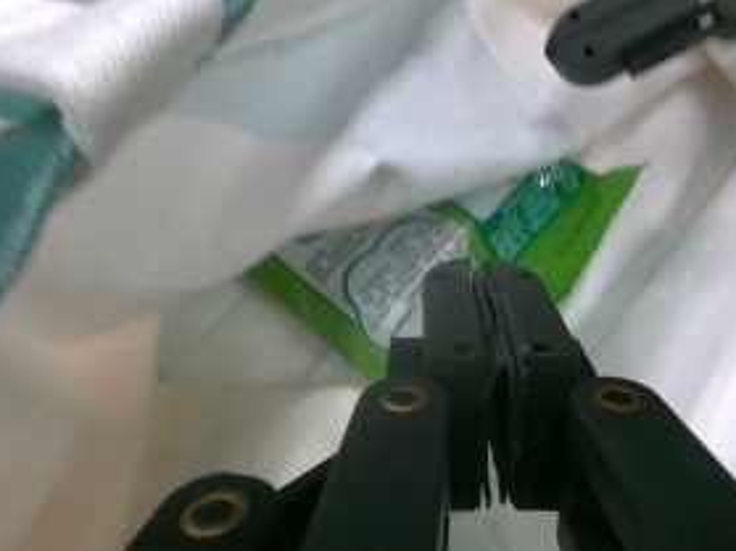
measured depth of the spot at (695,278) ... 20 cm.
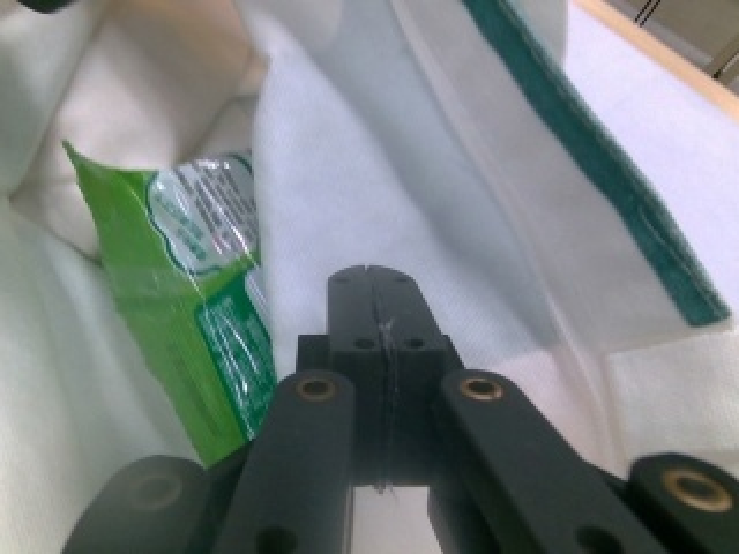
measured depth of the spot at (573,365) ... 11 cm.
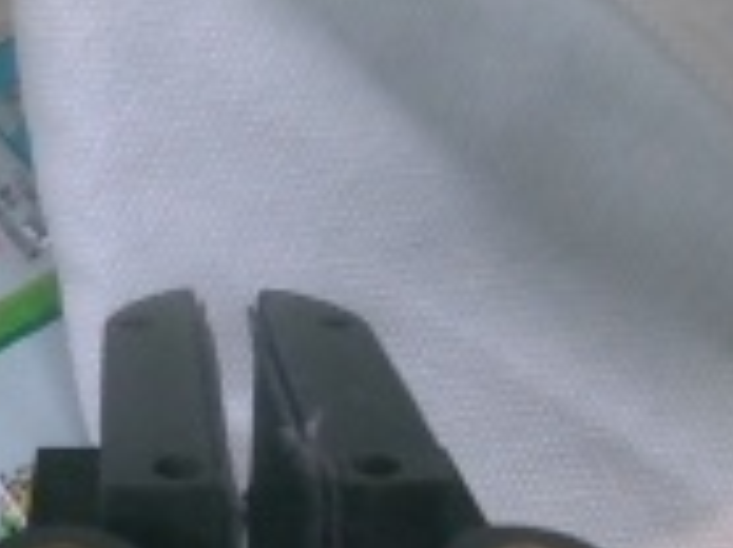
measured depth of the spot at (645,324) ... 11 cm.
